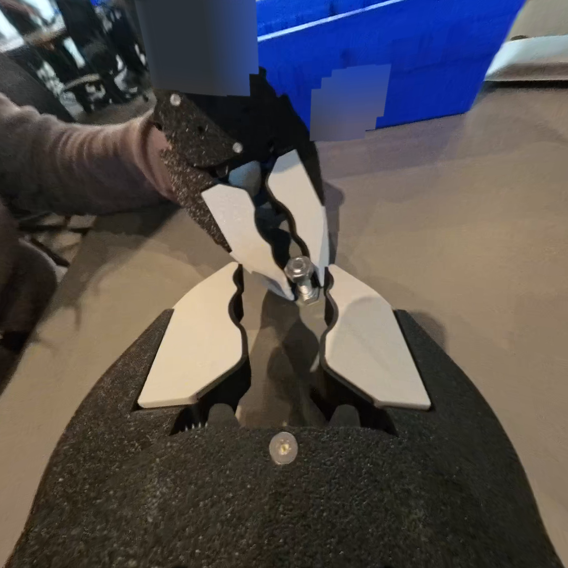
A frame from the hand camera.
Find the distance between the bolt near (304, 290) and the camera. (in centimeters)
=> 16.8
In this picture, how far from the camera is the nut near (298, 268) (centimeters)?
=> 15.0
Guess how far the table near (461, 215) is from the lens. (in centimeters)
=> 19.3
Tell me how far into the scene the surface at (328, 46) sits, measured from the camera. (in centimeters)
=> 21.5
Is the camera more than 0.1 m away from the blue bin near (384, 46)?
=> yes
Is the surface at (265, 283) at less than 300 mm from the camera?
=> yes
